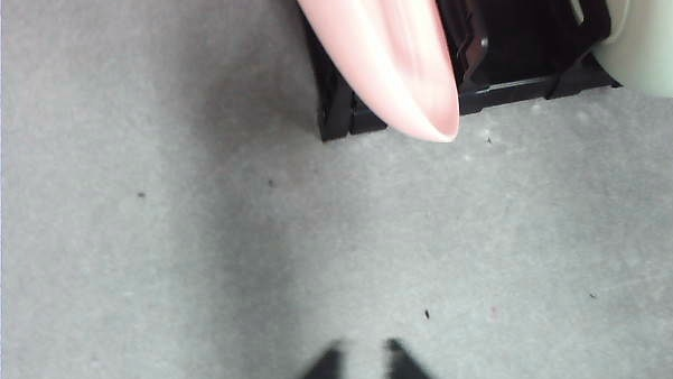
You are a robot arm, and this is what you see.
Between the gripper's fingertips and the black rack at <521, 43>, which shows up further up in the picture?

the black rack at <521, 43>

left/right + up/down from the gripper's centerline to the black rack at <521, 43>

10.3 centimeters to the right; 7.1 centimeters up

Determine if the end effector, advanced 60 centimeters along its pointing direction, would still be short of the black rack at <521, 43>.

no

